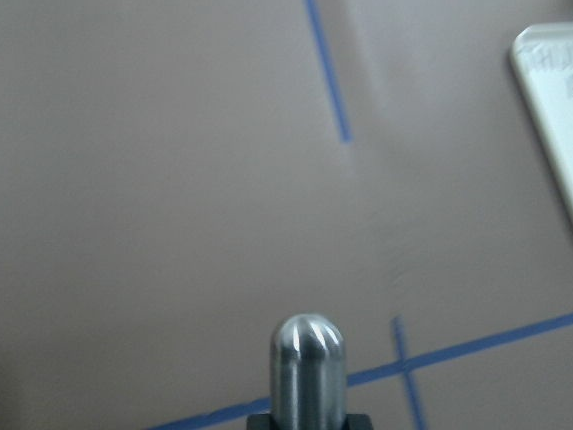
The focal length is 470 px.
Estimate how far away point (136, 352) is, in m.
0.359
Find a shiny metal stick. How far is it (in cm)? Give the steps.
Location: (308, 347)
Edge pixels: (271, 371), (344, 371)
Apparent size = 344 - 271 = 73 px
Actual size ≈ 2.4 cm
Distance from the camera = focal length × actual size / apparent size = 470 × 2.4 / 73 = 15.5 cm
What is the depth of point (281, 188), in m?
0.424
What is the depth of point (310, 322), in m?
0.154
